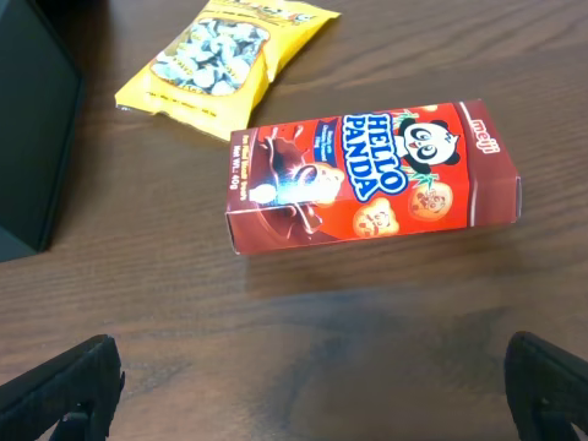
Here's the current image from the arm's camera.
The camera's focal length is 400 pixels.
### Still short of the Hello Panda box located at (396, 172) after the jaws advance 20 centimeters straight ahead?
no

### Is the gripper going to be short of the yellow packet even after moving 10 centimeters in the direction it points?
yes

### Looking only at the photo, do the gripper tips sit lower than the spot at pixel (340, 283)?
yes

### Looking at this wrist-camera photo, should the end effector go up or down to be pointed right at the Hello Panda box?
up

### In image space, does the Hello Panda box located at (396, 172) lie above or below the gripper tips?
above

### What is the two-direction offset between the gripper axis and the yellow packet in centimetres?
left 7 centimeters / up 4 centimeters

